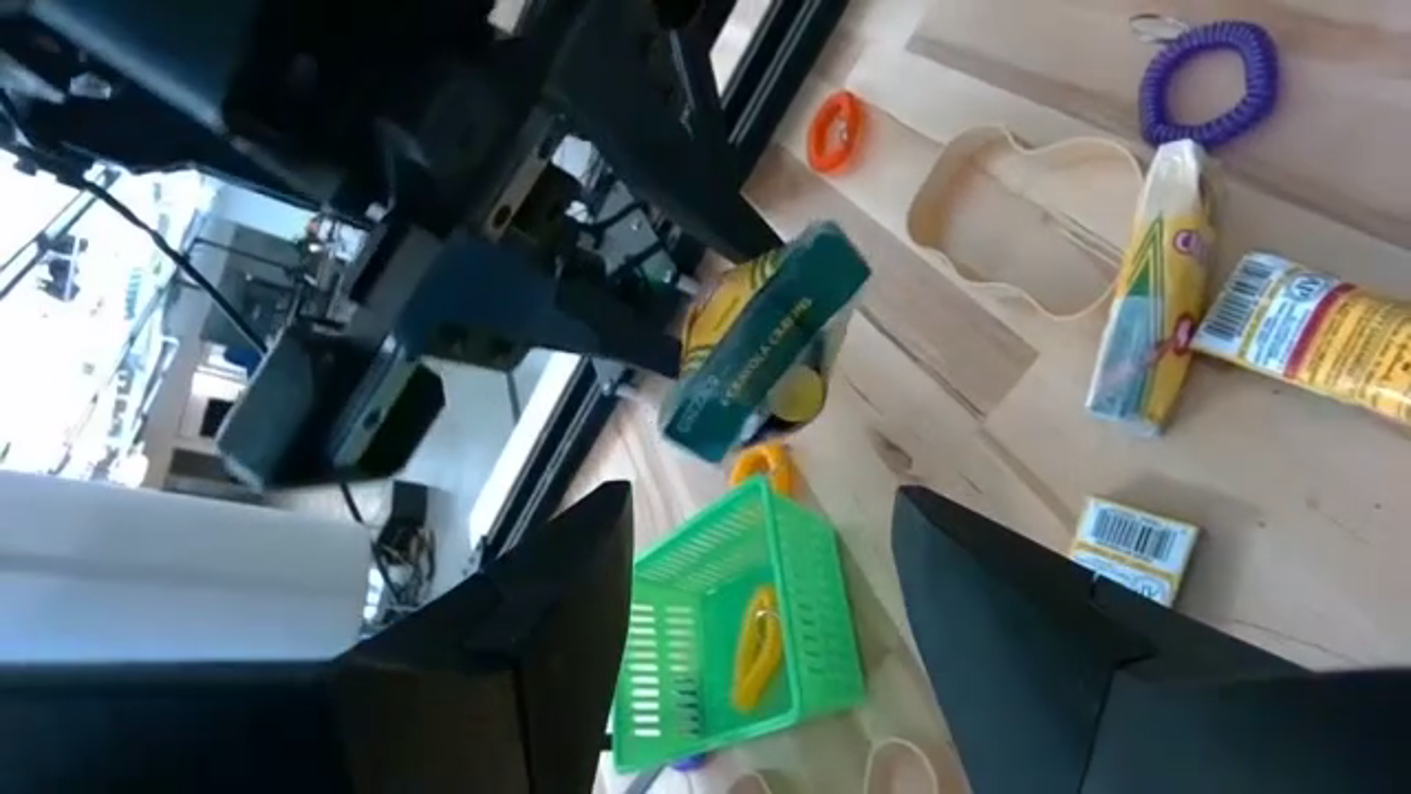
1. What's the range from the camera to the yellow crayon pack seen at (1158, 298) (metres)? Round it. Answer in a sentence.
From the viewpoint of this photo, the yellow crayon pack seen at (1158, 298) is 0.23m away.
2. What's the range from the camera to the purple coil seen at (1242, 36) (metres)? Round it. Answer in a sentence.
From the viewpoint of this photo, the purple coil seen at (1242, 36) is 0.26m away.
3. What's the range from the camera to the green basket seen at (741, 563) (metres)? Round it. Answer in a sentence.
From the viewpoint of this photo, the green basket seen at (741, 563) is 0.42m away.
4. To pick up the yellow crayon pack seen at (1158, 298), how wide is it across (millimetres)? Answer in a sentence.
The breadth of the yellow crayon pack seen at (1158, 298) is about 27mm.
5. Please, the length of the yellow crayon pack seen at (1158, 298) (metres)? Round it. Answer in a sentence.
The overall length of the yellow crayon pack seen at (1158, 298) works out to 0.10m.
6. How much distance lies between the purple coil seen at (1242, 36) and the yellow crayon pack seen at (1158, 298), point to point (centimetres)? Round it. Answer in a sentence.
Measured in 3D, the distance from the purple coil seen at (1242, 36) to the yellow crayon pack seen at (1158, 298) is 11cm.
